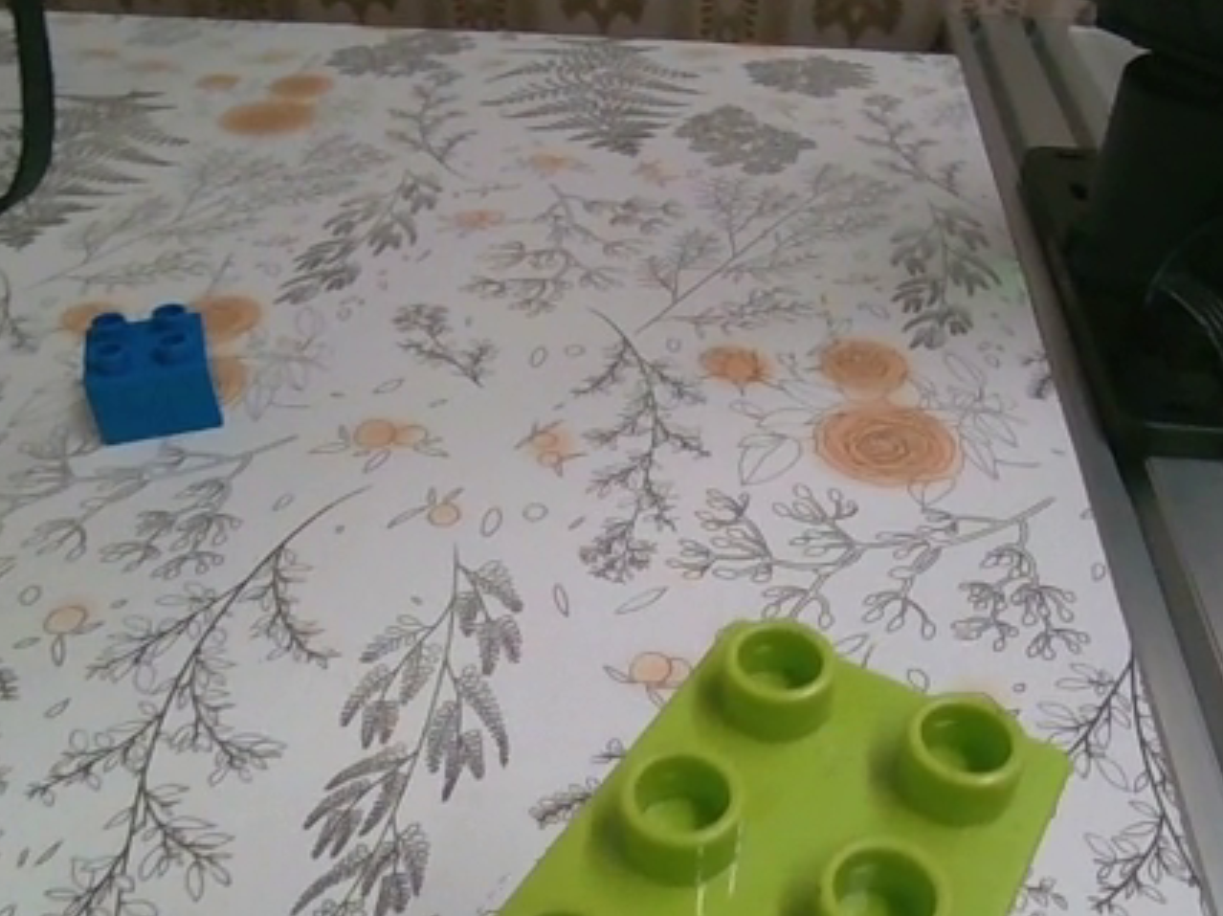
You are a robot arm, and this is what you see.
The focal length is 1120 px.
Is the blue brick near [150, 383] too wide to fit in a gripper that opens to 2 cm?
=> yes
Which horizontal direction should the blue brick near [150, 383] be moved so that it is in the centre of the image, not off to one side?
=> right
